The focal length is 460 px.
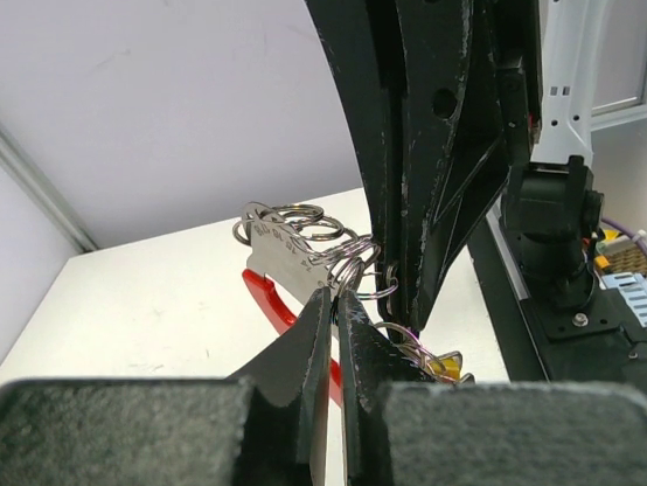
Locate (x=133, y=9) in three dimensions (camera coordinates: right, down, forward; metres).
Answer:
(-0.263, -0.323, 0.641)

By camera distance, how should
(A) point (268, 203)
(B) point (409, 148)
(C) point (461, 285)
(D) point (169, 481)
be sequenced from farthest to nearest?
(A) point (268, 203), (C) point (461, 285), (B) point (409, 148), (D) point (169, 481)

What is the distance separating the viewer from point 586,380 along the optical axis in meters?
0.409

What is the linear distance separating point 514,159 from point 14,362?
751 millimetres

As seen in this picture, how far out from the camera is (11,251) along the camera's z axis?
754mm

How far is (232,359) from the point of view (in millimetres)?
557

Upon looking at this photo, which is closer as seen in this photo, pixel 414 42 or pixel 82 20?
pixel 414 42

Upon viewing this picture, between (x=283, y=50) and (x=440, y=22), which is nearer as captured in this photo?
(x=440, y=22)

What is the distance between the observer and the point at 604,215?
54.8 cm

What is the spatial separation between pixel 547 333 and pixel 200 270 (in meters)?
0.488

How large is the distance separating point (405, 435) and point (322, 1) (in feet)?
0.475

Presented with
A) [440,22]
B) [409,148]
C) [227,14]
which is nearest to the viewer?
[440,22]

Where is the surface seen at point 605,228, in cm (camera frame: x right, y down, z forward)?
(33.3, -1.7, 52.7)

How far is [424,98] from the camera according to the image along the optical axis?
146mm

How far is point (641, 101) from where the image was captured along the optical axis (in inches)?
26.51

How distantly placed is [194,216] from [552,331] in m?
0.637

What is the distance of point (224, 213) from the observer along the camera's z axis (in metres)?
0.850

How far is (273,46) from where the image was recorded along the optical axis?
661 millimetres

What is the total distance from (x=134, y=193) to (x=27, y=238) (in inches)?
7.47

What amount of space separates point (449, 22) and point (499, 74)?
1.36 inches

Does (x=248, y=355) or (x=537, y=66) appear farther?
(x=248, y=355)

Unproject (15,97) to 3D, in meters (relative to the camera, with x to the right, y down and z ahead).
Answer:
(-0.483, -0.228, 0.730)

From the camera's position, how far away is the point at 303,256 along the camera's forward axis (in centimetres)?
16.2
